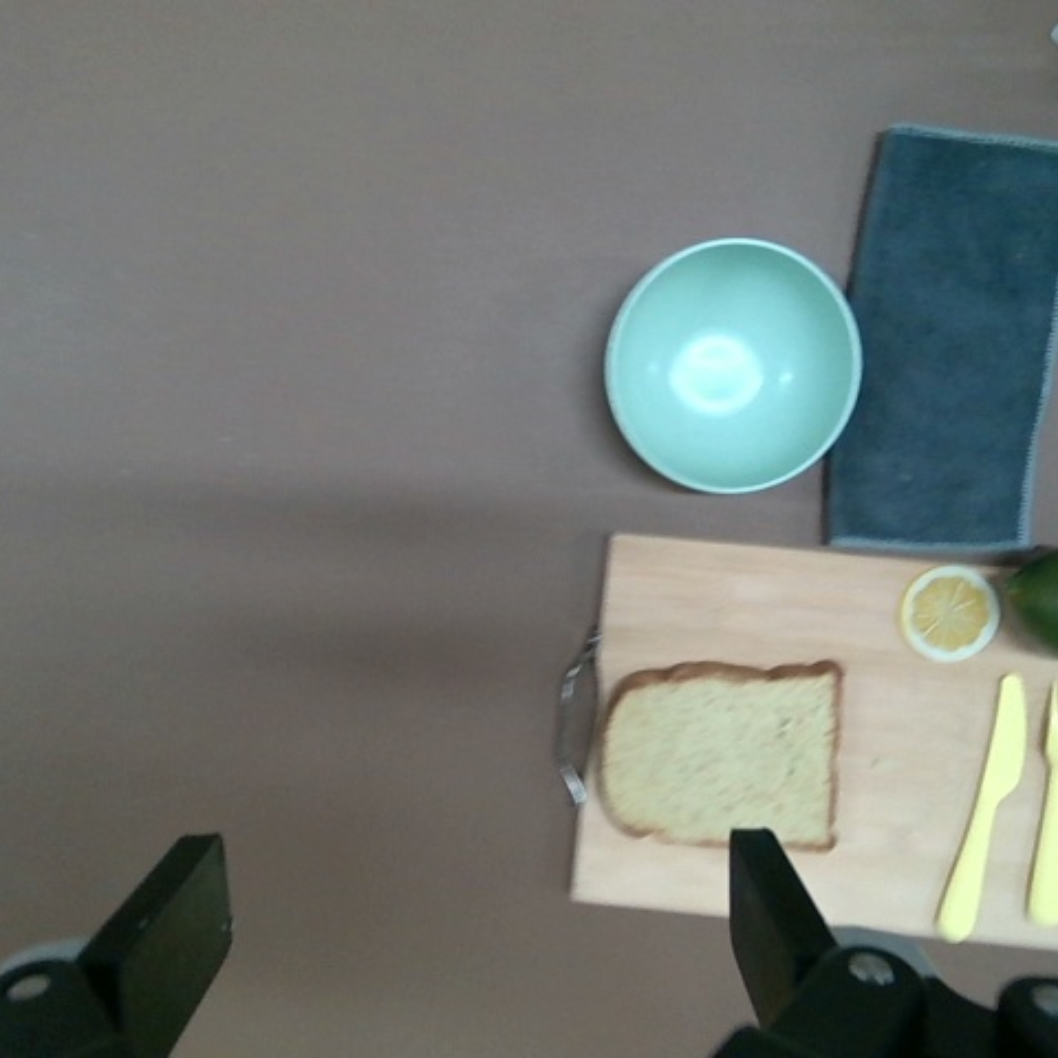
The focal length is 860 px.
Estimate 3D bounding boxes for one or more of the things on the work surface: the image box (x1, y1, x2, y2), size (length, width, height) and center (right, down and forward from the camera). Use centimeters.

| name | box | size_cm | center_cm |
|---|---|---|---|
| mint green bowl | [606, 238, 862, 494] | [13.3, 13.2, 4.0] | [11.2, -9.0, 48.1] |

